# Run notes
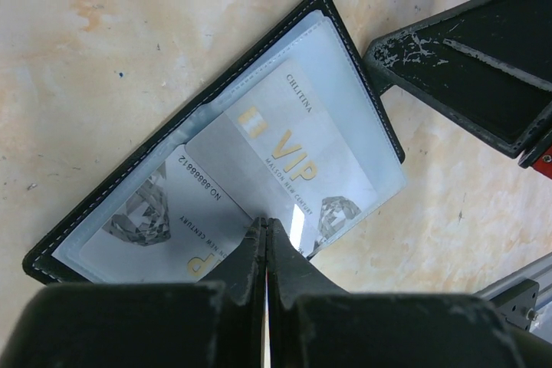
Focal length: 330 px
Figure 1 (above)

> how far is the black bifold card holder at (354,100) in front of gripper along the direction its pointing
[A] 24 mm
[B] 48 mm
B
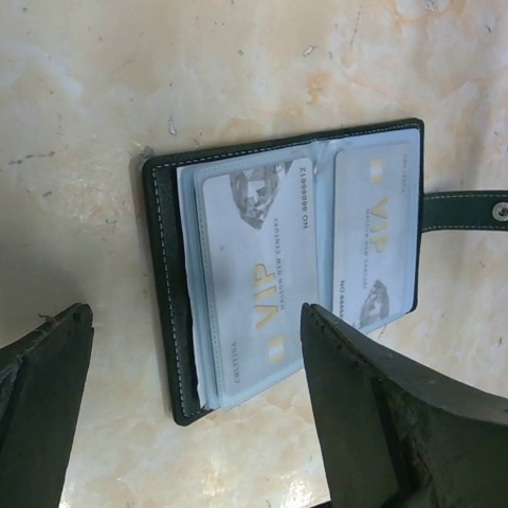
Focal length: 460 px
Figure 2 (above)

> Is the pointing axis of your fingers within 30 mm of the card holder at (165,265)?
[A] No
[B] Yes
B
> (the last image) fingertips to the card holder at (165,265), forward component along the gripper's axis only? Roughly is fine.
17 mm
